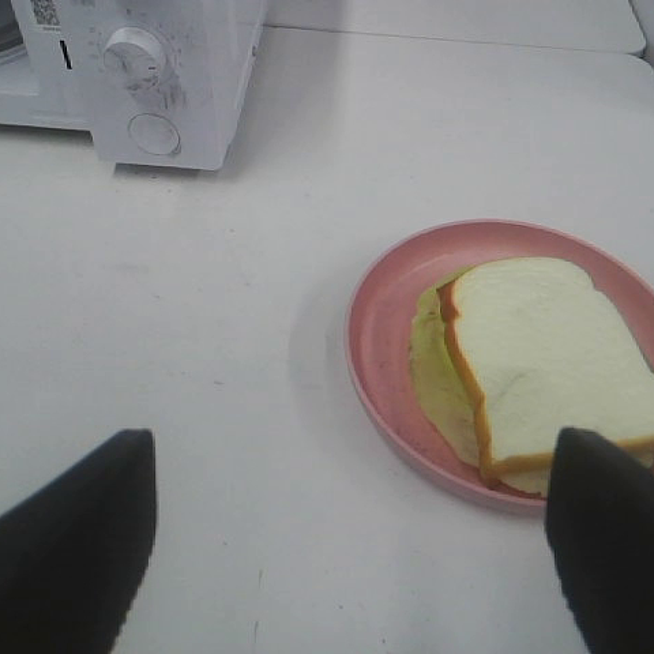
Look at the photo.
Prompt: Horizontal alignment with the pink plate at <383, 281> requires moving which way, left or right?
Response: Right

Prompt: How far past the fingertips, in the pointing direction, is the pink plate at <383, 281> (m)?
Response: About 0.325 m

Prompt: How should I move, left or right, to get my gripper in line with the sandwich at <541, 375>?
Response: Right

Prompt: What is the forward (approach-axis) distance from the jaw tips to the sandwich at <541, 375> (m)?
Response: About 0.226 m

